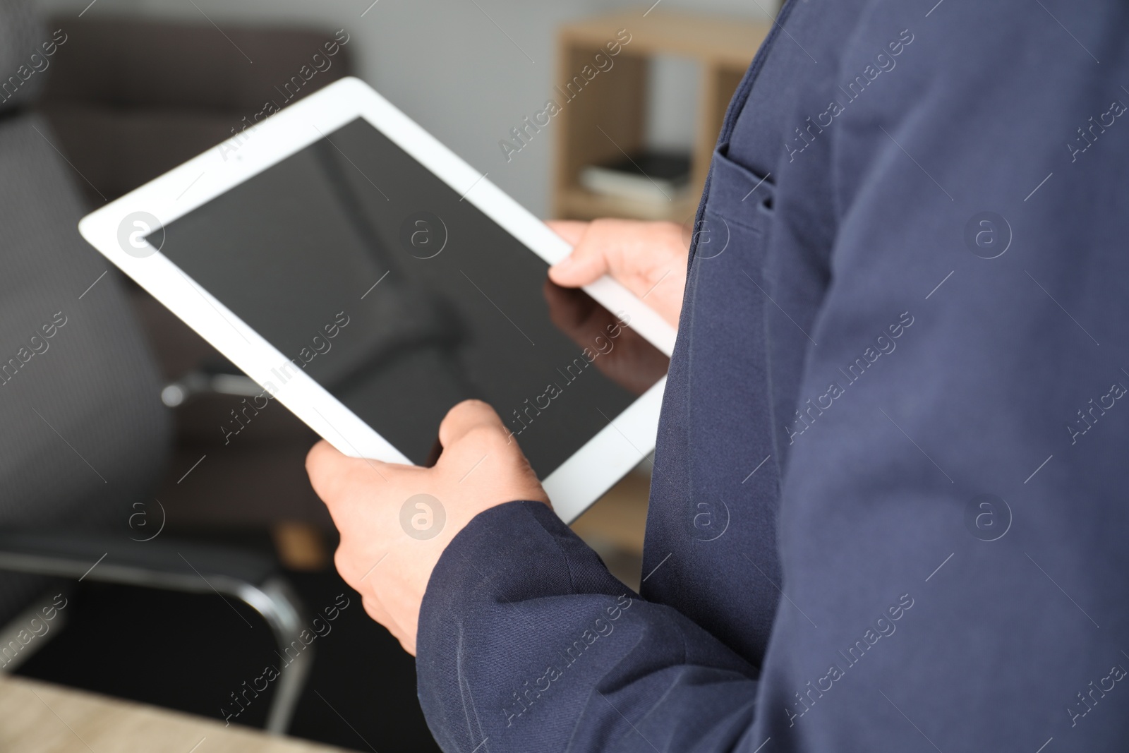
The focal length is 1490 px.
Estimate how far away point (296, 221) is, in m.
0.58
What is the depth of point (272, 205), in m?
0.58
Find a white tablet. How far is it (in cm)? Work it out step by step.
Position in the image: (395, 295)
Opposite edges: (152, 182), (657, 417)
Span in pixels = sqrt((657 - 152)**2 + (417 - 182)**2) = 557 px
True span ~ 21.5 cm
Depth = focal length * true span / span in pixels = 1490 * 21.5 / 557 = 57.5 cm
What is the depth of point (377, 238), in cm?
58.9
